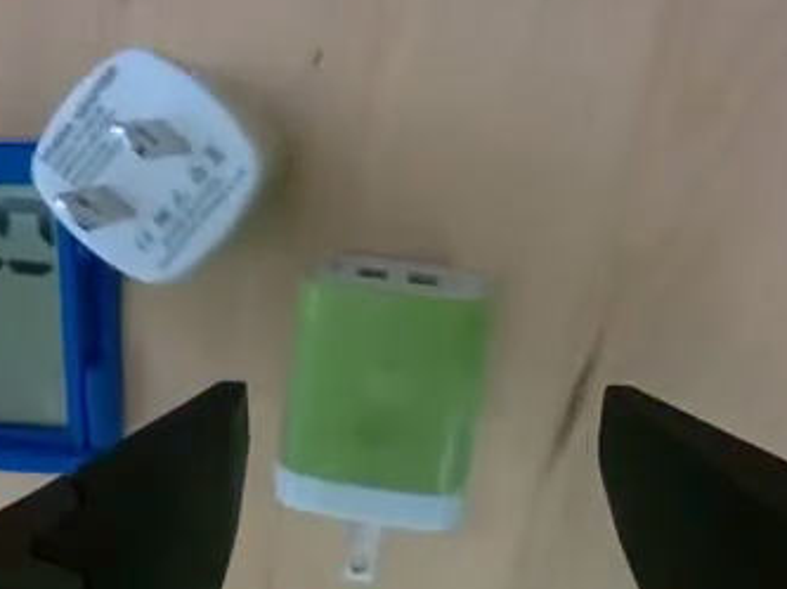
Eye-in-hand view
Operator: Looking at the wrist camera feed, what's the up/down separation between the white plug and the gripper's pointing line in centimetres?
Robot: Up by 3.3 cm.
Operator: How far apart are the jaw tips and the green charger in centimetres?
Robot: 1.6 cm.
Operator: depth of the white plug
I need it in centimetres.
Robot: 11.1 cm.
Operator: How far to the left or right of where the gripper is pointing is the white plug in centimetres?
Robot: Left by 4.0 cm.
